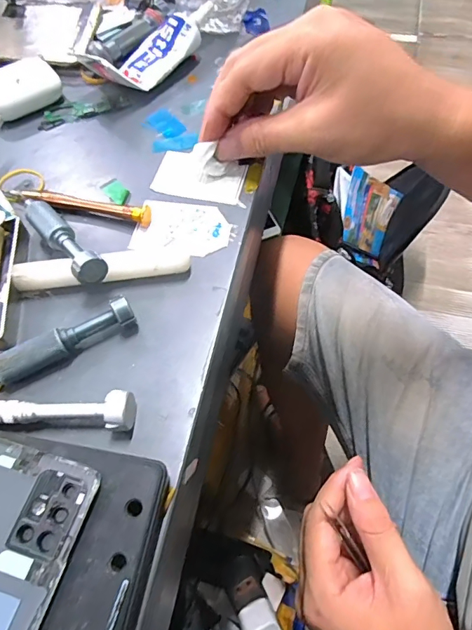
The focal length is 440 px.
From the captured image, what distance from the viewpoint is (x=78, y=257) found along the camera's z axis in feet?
0.769

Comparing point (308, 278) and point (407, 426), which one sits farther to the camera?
point (308, 278)

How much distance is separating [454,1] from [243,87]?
2.071 metres

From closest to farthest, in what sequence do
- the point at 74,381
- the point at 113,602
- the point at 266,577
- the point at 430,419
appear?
the point at 113,602 < the point at 74,381 < the point at 430,419 < the point at 266,577

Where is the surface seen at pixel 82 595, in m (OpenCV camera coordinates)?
(-0.058, 0.106, 0.166)

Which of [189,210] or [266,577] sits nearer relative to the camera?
[189,210]

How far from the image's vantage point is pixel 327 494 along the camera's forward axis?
11.44 inches

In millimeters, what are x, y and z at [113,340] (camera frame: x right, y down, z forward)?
(-67, 14, 239)

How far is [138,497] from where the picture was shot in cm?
18.3

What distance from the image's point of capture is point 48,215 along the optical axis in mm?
261

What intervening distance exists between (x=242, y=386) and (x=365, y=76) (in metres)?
0.493

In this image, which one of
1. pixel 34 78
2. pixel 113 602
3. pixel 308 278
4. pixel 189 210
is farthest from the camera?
pixel 308 278

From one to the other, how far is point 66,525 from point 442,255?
3.717 ft

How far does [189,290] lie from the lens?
0.831 feet

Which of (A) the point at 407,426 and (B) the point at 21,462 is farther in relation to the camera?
(A) the point at 407,426

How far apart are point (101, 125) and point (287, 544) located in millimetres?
769

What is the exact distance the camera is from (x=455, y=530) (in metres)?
0.381

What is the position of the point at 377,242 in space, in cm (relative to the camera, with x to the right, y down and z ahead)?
(32.4, -16.6, 99.9)

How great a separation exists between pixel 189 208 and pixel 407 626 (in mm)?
276

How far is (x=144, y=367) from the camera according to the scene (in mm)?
229

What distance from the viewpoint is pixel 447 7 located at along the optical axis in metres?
1.743

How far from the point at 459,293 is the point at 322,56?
0.971 m

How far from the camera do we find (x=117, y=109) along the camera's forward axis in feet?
1.105
